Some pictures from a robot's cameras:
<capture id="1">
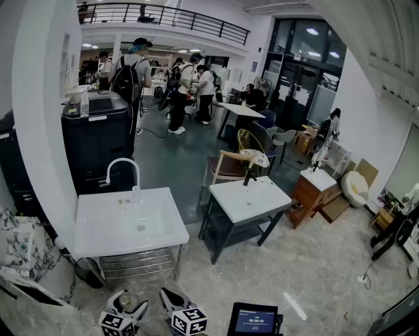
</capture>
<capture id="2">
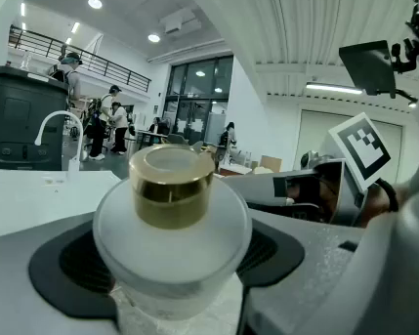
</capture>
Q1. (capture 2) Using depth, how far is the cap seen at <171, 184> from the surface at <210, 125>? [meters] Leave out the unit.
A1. 5.74

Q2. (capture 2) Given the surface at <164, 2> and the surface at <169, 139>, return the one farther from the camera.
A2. surface at <164, 2>

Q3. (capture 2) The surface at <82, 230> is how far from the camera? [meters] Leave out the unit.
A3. 0.07

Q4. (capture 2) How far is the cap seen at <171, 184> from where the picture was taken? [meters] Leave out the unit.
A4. 0.07

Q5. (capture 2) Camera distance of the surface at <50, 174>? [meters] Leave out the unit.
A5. 0.48

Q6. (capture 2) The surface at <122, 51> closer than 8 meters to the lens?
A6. yes

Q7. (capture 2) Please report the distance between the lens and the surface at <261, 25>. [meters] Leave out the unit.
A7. 1.55

